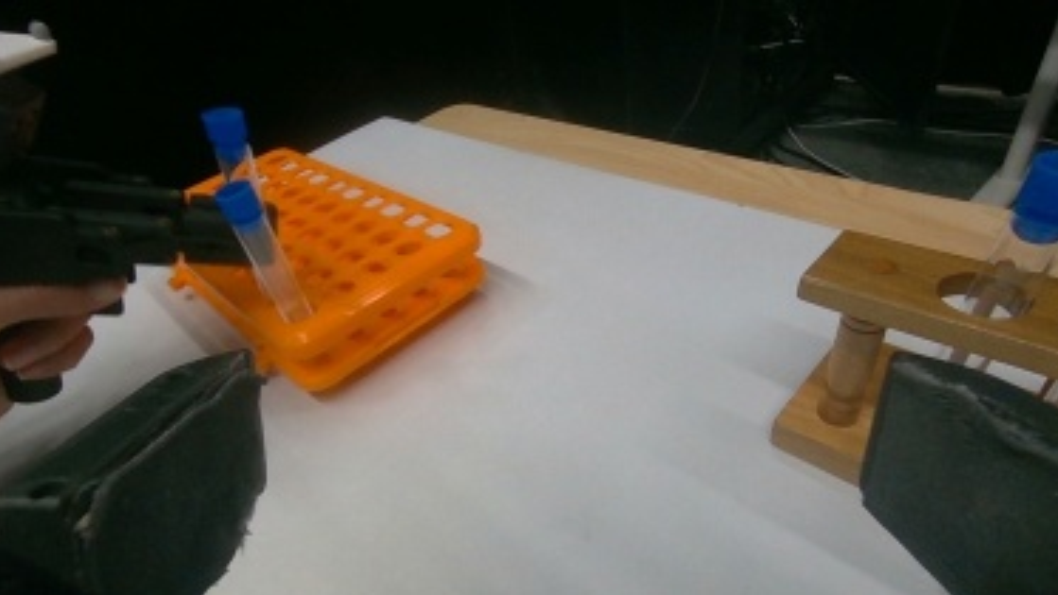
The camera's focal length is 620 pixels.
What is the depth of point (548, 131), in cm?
59.0
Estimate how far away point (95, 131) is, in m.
0.903
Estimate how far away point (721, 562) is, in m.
0.218
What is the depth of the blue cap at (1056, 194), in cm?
15.5
